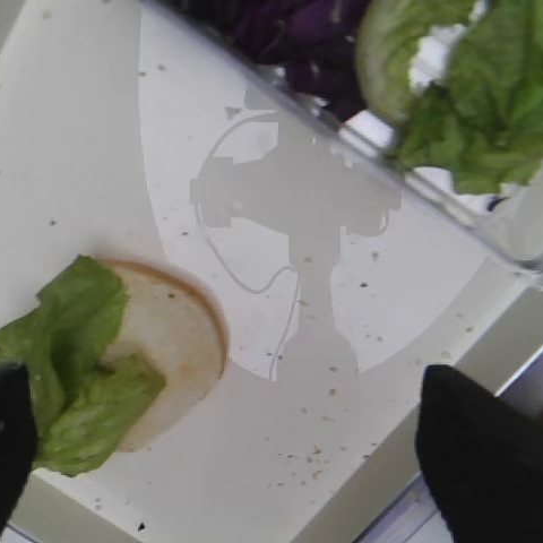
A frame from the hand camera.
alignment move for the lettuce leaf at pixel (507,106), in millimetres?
You point straight at the lettuce leaf at pixel (507,106) after moving 97 millimetres to the right and 51 millimetres up.
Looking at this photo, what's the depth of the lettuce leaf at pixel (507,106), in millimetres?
In this image, the depth of the lettuce leaf at pixel (507,106) is roughly 192 millimetres.
